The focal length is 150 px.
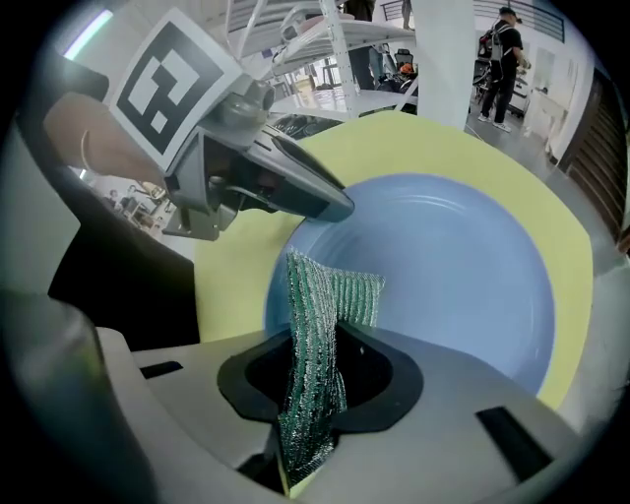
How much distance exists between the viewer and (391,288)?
13.7cm

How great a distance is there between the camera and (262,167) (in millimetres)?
86

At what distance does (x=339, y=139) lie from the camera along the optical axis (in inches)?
11.41

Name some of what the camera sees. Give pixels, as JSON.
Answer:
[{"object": "green mesh scrubber", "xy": [324, 305]}, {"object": "plate", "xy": [453, 256]}]

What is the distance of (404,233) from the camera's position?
148mm

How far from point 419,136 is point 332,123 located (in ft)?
4.870

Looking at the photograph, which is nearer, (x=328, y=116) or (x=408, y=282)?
(x=408, y=282)

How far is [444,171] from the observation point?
189 millimetres

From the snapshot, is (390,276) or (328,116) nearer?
(390,276)

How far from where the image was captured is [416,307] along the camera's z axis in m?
0.128

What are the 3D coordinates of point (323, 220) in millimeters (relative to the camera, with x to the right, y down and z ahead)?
(1, -27, 130)

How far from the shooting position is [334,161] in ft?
0.831

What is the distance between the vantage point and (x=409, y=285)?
135mm

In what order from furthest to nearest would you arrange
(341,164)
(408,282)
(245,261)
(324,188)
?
(341,164), (245,261), (408,282), (324,188)

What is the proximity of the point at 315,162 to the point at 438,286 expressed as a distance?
0.593 ft

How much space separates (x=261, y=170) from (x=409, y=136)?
342 millimetres

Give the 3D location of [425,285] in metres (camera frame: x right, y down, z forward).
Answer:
(0.105, 0.036, 0.131)

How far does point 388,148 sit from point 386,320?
0.297m
